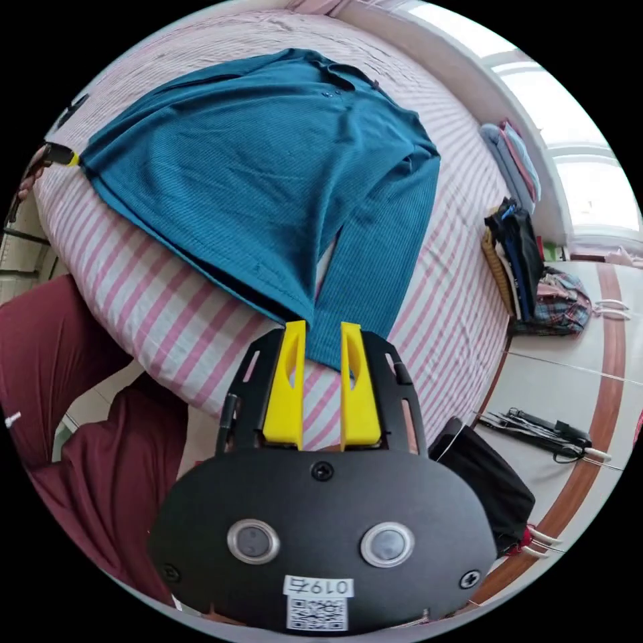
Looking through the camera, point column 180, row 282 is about 17 cm away.
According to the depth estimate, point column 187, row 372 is 18 cm from the camera.
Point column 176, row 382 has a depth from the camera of 17 cm.
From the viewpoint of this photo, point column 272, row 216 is 19 cm away.
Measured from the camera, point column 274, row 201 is 19 cm away.
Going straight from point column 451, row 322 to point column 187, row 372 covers 44 cm.
